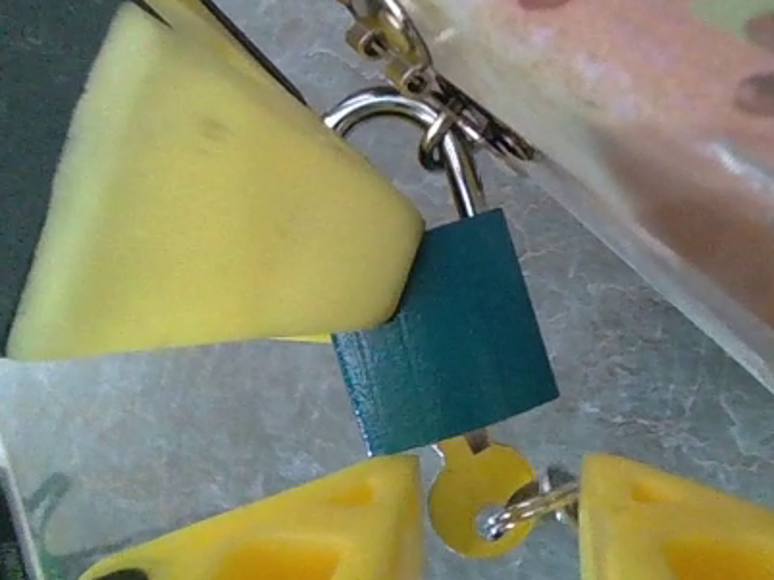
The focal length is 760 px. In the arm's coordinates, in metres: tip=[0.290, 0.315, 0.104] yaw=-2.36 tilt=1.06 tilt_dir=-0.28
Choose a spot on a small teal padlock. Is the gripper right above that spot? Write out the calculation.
Small teal padlock: at (457, 363)
Spot straight below the gripper: (503, 490)
Error right in the image ≈ 0.006 m (measured parallel to the ground, though from here the point appears left of the landing spot)
Error up in the image ≈ 0.013 m
Image right, in the arm's axes = (cos(yaw), sin(yaw)) = (cos(-2.36), sin(-2.36)) = (-0.710, -0.704)
Image up, in the arm's axes = (-sin(yaw), cos(yaw)) = (0.704, -0.710)
Move = error right × image right + error up × image up = 0.006 × (-0.710, -0.704) + 0.013 × (0.704, -0.710) = (0.005, -0.013) m
Goal = tip + move = (0.290, 0.315) + (0.005, -0.013) = (0.295, 0.302) m
Length of the move = √(0.005² + (-0.013)²) = 0.014 m
Lined up (within 0.02 m)? 0.014 < 0.02, so yes
